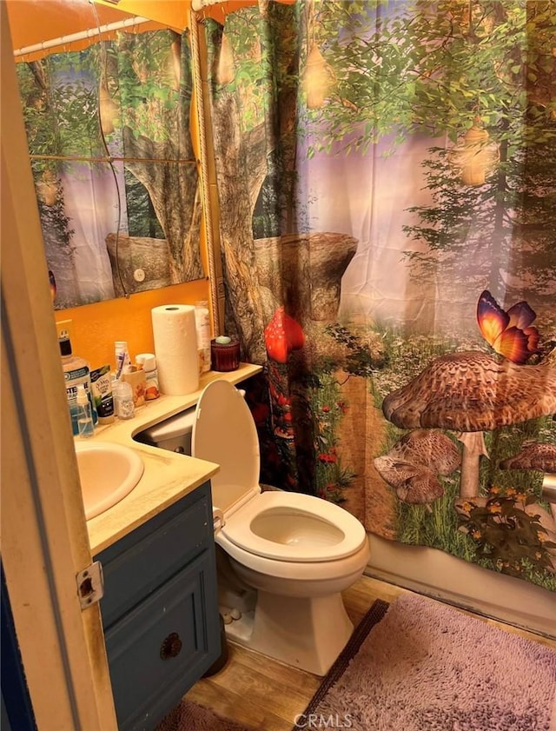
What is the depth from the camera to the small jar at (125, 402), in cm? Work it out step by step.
Edges: (120, 379), (125, 419)
Real size across the line of sight: about 12.2 cm
Apparent size = sqrt((125 - 120)^2 + (419 - 379)^2) = 40 px
Focal length: about 550 px
Distance from the camera = focal length * real size / apparent size = 550 * 12.2 / 40 = 167.8 cm
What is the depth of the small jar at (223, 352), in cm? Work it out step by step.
Edges: (225, 336), (225, 372)
Real size across the line of sight: about 13.5 cm
Apparent size = 372 - 336 = 36 px
Distance from the camera = focal length * real size / apparent size = 550 * 13.5 / 36 = 206.2 cm
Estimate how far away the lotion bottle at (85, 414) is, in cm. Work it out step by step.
Edges: (81, 384), (86, 437)
Real size across the line of sight: about 14.5 cm
Apparent size = sqrt((86 - 81)^2 + (437 - 384)^2) = 53 px
Distance from the camera = focal length * real size / apparent size = 550 * 14.5 / 53 = 150.5 cm
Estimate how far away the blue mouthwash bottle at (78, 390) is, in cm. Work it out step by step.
Edges: (65, 332), (82, 434)
Real size across the line of sight: about 28.8 cm
Apparent size = sqrt((82 - 65)^2 + (434 - 332)^2) = 103 px
Distance from the camera = focal length * real size / apparent size = 550 * 28.8 / 103 = 153.8 cm
